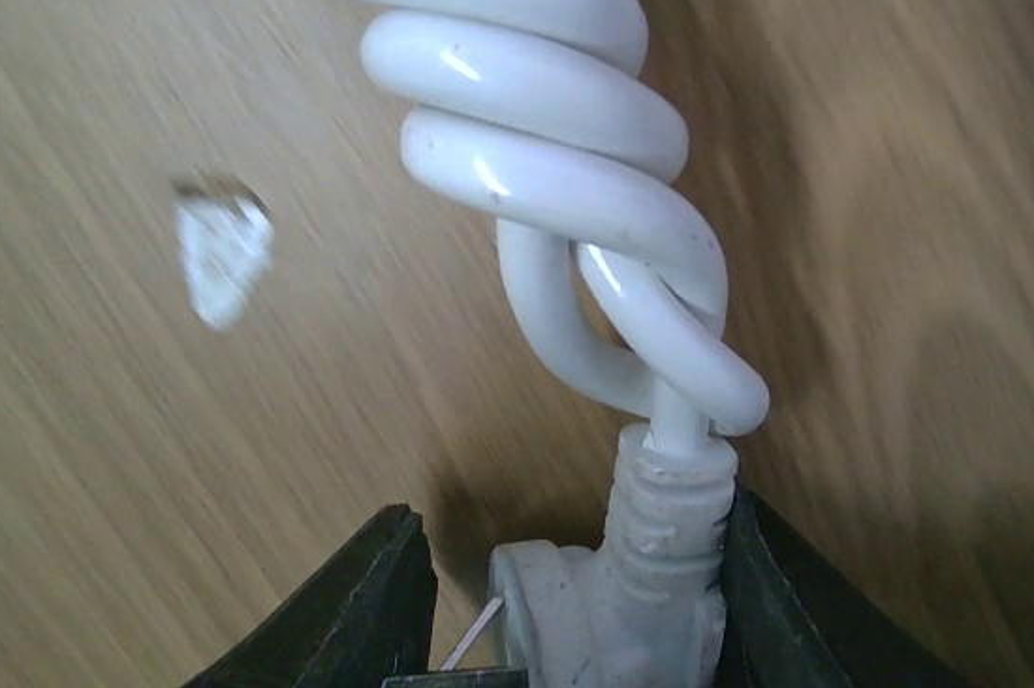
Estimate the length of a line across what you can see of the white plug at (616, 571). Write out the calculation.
Real span ≈ 2.7 cm
Endpoints: (492, 562), (718, 580)
Span in the image = √((718 - 492)² + (580 - 562)²) = 227 px
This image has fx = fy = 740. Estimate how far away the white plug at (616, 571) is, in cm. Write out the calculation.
Depth = focal length · real span / span in the image = 740 · 2.7 / 227 = 8.8 cm
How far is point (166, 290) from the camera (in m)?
0.096
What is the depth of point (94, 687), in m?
0.118
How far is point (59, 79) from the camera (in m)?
0.089
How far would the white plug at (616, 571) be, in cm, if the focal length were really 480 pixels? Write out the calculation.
Depth = focal length · real span / span in the image = 480 · 2.7 / 227 = 5.7 cm
